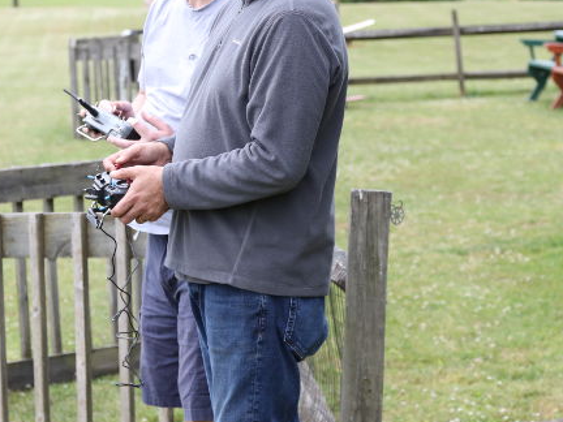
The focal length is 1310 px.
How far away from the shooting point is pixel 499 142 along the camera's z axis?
15.6 metres

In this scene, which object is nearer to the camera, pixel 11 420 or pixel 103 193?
pixel 103 193

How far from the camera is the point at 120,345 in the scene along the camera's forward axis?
566 centimetres

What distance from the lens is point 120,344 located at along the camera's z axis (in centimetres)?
569

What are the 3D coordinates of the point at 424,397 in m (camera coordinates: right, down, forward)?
(0.70, 0.91, 6.44)

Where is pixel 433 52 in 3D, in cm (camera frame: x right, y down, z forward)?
(340, -355, 2966)

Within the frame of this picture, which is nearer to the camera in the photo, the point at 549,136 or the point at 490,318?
the point at 490,318

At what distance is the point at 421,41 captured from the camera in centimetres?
3219

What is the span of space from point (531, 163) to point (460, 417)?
8170 millimetres

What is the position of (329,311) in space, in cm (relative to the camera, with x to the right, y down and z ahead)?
(20, 43, 556)

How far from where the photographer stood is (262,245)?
3.44 metres

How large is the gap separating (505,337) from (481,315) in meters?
0.51

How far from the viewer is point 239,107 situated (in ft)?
11.3

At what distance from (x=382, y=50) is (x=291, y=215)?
90.0ft

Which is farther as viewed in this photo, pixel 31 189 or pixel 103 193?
pixel 31 189

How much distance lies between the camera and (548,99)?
20.0 meters

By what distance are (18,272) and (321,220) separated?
309 centimetres

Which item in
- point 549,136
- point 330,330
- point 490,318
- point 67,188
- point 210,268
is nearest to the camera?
point 210,268

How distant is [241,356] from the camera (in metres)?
3.50

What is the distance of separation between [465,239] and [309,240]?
272 inches

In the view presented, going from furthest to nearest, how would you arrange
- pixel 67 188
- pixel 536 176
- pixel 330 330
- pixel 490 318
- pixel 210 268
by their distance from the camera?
1. pixel 536 176
2. pixel 490 318
3. pixel 67 188
4. pixel 330 330
5. pixel 210 268

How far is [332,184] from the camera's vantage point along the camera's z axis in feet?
11.7

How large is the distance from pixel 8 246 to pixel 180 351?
115 centimetres
